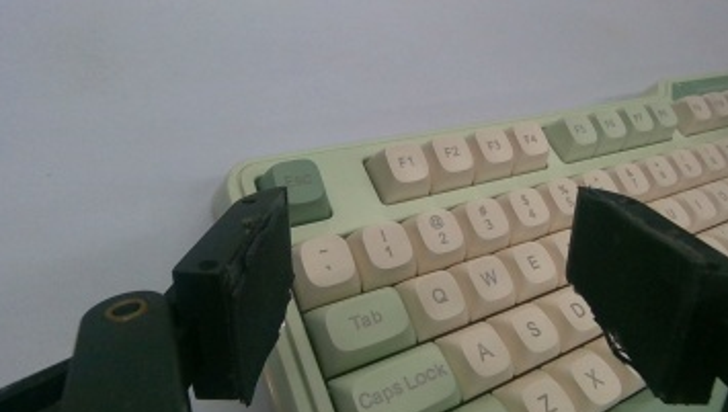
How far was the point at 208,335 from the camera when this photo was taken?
0.222 feet

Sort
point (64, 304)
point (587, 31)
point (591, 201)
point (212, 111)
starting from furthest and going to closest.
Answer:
point (587, 31) > point (212, 111) > point (64, 304) > point (591, 201)

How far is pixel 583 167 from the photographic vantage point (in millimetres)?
181

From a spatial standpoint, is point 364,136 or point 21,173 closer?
point 21,173

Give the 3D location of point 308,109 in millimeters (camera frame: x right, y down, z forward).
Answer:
(-26, -45, 212)

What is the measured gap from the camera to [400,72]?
0.246m

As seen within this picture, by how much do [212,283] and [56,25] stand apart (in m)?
0.211

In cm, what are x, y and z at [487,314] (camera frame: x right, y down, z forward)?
(3.7, 3.3, 13.2)

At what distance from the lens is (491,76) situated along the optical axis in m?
0.262

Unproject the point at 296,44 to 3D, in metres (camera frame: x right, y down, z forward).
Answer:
(-0.036, -0.087, 0.241)

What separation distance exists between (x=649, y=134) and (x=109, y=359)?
0.220 metres

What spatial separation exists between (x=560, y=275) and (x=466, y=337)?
45 millimetres

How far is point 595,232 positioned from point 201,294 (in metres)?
0.079

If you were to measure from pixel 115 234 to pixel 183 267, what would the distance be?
105mm

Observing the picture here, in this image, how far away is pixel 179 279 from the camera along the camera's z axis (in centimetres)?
6.7

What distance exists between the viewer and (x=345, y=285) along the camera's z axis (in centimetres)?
12.2

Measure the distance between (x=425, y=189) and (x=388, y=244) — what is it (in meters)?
0.030

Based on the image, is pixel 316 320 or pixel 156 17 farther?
pixel 156 17

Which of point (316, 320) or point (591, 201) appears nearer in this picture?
point (591, 201)

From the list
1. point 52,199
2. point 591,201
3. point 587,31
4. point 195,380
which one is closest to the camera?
point 195,380

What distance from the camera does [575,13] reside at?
0.341 meters

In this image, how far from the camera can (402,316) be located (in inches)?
4.76

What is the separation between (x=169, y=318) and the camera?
0.066 meters
